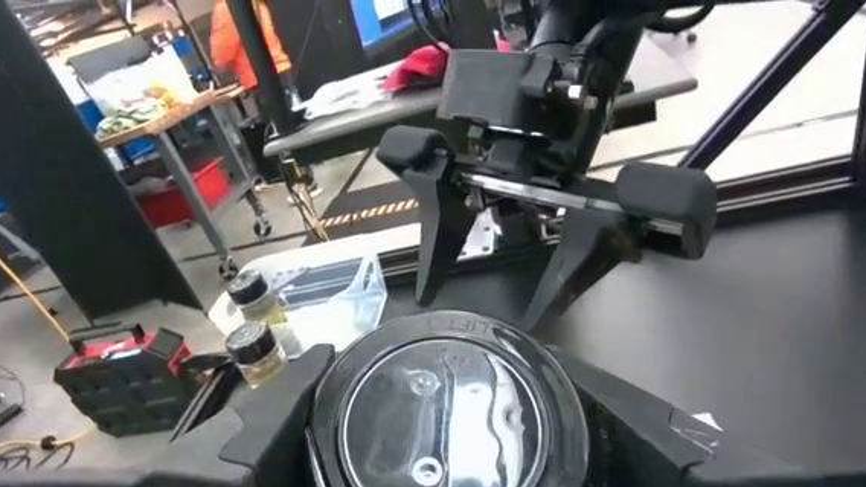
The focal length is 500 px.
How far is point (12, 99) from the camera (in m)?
2.350
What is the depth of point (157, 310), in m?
2.990
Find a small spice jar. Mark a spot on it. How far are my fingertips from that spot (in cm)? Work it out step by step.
Where the fingertips would meet: pixel (437, 365), depth ≈ 11.0 cm
Small spice jar: pixel (256, 351), depth ≈ 46.6 cm
Forward = object depth - fingertip depth = 46.6 - 11.0 = 35.6 cm
Right of the fingertips ≈ -13.7 cm
Down from the fingertips ≈ 4.9 cm
Distance = √(forward² + right² + down²) = √(35.6² + (-13.7)² + 4.9²) = 38.5 cm
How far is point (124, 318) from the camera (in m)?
3.032
